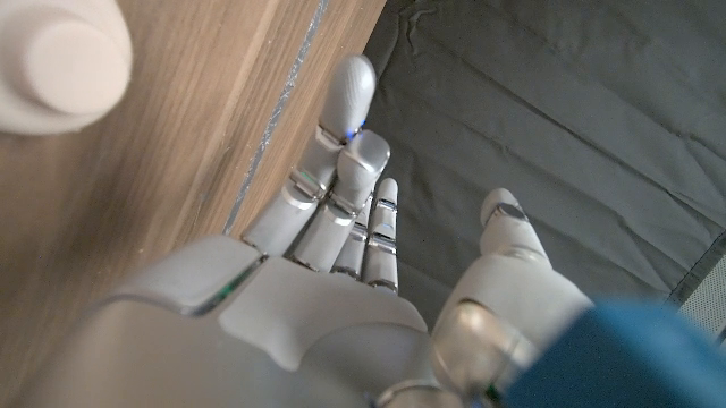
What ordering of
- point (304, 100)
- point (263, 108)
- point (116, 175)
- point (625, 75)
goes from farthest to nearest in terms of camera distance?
point (625, 75) > point (304, 100) > point (263, 108) > point (116, 175)

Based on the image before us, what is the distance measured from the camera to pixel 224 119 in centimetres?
18.3

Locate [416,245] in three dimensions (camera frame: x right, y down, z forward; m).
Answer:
(0.111, 0.067, 0.568)

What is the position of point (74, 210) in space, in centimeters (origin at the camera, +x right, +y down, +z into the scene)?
(-13.1, -0.1, 11.4)

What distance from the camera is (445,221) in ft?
1.83

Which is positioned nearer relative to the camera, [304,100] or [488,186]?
[304,100]

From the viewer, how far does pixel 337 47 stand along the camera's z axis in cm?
33.3

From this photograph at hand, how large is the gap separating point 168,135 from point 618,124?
0.73m

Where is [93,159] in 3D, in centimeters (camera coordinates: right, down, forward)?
(-12.0, -2.2, 11.1)

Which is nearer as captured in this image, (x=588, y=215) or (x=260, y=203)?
(x=260, y=203)

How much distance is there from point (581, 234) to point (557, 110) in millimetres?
249

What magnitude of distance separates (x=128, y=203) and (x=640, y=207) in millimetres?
805

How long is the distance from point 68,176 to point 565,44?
70.5cm

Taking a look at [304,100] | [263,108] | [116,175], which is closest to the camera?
[116,175]

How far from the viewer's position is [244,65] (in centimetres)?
17.6

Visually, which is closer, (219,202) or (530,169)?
(219,202)

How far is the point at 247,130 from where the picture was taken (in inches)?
8.70

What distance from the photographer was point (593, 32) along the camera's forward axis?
489 mm

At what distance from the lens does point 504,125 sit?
1.717ft

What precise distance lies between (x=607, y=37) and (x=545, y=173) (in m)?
0.26

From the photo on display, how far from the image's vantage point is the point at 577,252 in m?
0.55

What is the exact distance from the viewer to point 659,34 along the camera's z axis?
0.48 m

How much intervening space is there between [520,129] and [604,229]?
0.27 m
